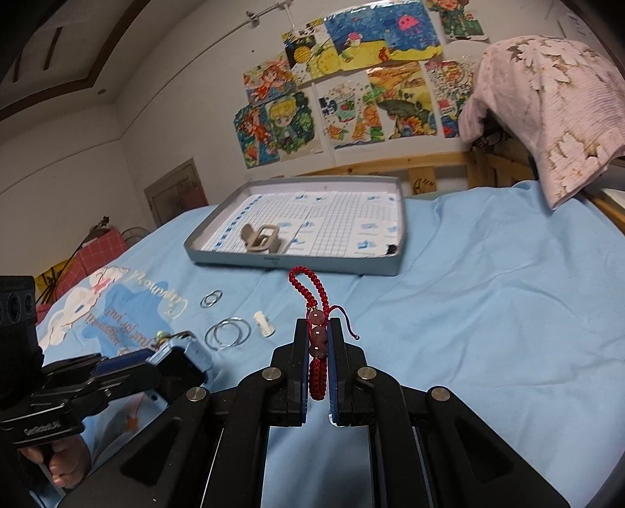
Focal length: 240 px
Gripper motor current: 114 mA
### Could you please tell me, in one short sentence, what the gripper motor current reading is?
The gripper motor current is 114 mA.

### Of the beige buckle at [261, 236] and the blue bedsheet at [490, 313], which one is farther from the camera?
the beige buckle

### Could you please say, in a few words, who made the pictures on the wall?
Sorry, the photo can't show that.

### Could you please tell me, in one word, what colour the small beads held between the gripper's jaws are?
Red

### What depth would a depth sensor at the camera report for the surface at [370, 389] in centimeters?
approximately 7 cm

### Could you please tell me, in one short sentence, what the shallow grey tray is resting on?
The tray is resting on the light blue sheet.

